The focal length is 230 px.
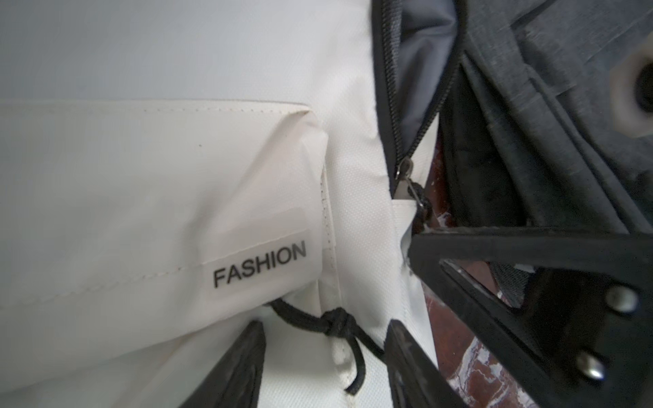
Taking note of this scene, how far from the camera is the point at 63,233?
75mm

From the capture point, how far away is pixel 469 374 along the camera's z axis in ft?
0.56

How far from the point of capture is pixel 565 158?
0.14 m

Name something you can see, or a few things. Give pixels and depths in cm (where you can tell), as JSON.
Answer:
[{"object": "metal slider", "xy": [406, 169], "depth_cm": 10.7}, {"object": "knotted black cord", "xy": [336, 323]}]

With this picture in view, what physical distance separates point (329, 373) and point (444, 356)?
108 mm

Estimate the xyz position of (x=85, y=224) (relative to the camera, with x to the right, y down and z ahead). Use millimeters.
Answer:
(-81, 7, 77)

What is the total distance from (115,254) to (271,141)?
0.07m

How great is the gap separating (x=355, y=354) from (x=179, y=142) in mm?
108

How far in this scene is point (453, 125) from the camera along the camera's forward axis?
15.2cm

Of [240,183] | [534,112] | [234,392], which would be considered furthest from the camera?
[534,112]

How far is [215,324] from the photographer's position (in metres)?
0.09

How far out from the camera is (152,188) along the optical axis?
8.2 cm

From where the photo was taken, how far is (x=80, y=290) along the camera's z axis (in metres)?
0.08

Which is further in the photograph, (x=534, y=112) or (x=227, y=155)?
(x=534, y=112)

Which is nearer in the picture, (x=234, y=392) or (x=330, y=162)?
(x=234, y=392)

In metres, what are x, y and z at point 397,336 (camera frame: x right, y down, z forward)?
(0.026, 0.045, 0.082)

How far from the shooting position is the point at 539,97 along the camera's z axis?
136 millimetres

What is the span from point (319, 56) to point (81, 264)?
0.11 m
